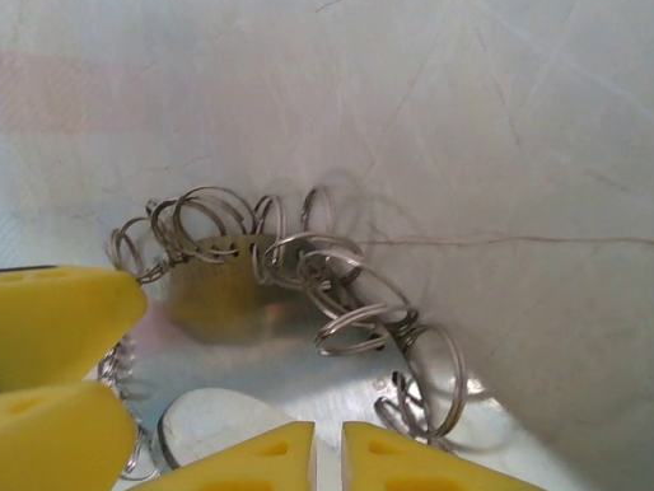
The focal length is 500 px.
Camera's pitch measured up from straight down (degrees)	45
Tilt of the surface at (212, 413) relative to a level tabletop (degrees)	0
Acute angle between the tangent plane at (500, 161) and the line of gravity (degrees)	90
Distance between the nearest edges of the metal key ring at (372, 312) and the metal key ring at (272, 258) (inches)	0.4
